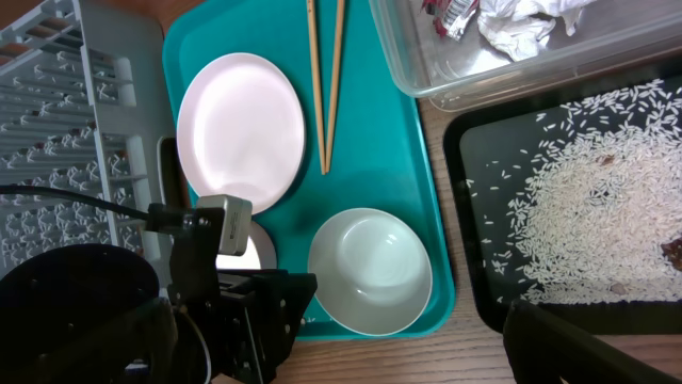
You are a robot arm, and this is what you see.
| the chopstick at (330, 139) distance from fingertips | 11.3 inches |
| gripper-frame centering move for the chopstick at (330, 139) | 0.4 inches left and 1.3 inches down |
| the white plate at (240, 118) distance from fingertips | 14.3 inches |
